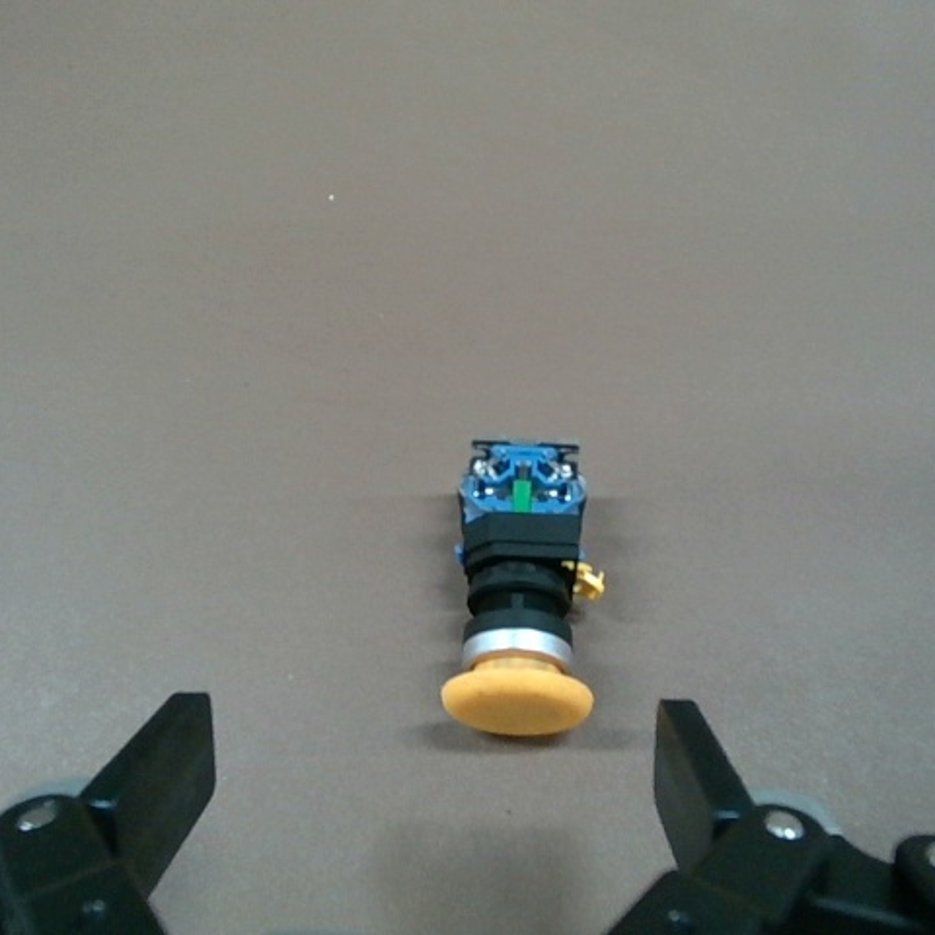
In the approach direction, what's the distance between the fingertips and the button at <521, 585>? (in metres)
About 0.039 metres
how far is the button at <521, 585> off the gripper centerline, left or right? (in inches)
0.8 inches to the right
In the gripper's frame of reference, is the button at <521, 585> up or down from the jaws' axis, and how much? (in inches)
1.2 inches up
